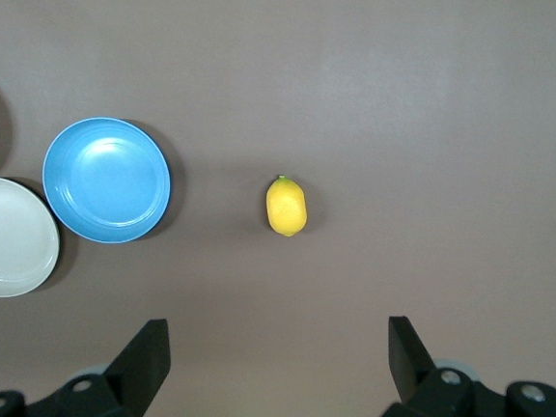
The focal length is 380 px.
Operator: Please estimate how far the blue plate at 105,179 lies from the beige-pink plate at 17,236. (in cm) A rough figure will do. Tell me briefly.
Robot: ~18 cm
Operator: Does the lemon have a width larger than 8.4 cm? Write 1 for yes and 0 for no.
Robot: 0
Operator: Let me know the length of the lemon. (in cm) A rough figure will do. Answer in a sentence.
Robot: That's around 9 cm.
